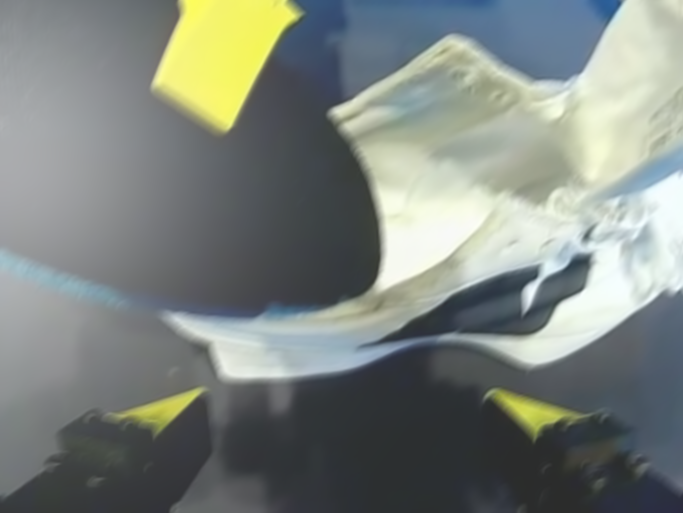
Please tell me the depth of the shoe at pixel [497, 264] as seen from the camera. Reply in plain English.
The z-distance from the camera to the shoe at pixel [497, 264] is 96 mm.
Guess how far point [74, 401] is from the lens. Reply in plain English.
The z-distance from the camera to point [74, 401] is 178 mm.
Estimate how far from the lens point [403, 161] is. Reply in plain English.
The estimated depth of point [403, 161] from the camera is 156 mm.
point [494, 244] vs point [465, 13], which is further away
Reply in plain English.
Of point [494, 244] and point [465, 13], the one farther from the camera is point [465, 13].
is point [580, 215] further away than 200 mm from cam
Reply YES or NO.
NO.
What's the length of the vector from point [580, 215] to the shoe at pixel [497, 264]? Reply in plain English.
The distance from point [580, 215] to the shoe at pixel [497, 264] is 33 mm.
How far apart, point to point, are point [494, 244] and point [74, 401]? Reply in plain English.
Between point [494, 244] and point [74, 401], the distance is 237 mm.
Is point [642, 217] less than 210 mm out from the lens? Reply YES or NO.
YES.
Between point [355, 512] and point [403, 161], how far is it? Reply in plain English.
In the real scene, point [403, 161] and point [355, 512] are separated by 167 mm, point to point.
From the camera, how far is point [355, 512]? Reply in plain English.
The distance between the lens and point [355, 512] is 157 mm.
